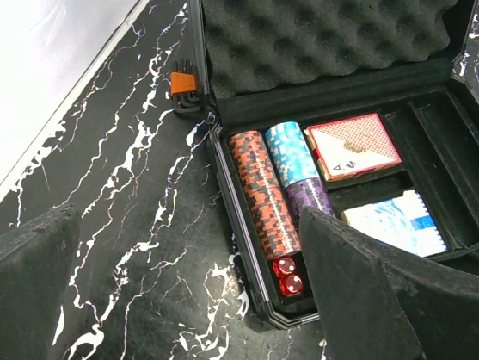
[request] How far left/right must the TCP travel to sit in line with the dark rectangular hard case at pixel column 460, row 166? Roughly is fine.
[reply] 318mm right.
[request] How deep is the dark rectangular hard case relative to the fingertips, in the gripper's pointing direction? Roughly is fine.
[reply] 200mm.
